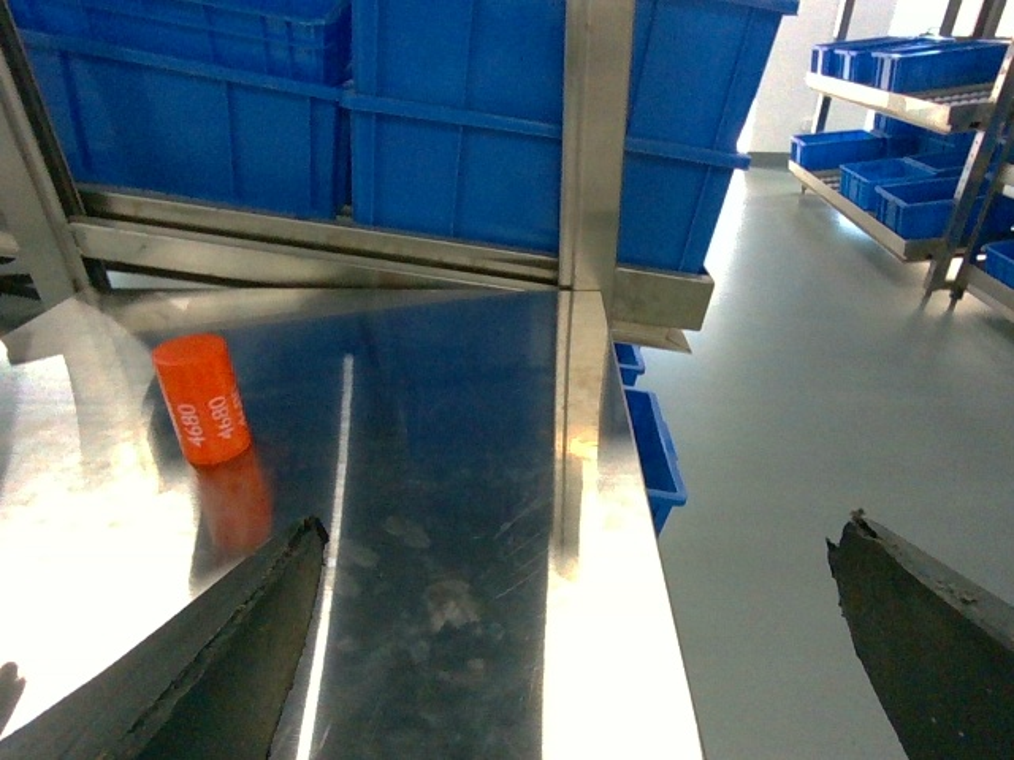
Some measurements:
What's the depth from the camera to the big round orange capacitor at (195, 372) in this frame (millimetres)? 422 millimetres
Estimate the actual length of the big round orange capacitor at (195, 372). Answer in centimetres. 9.3 centimetres
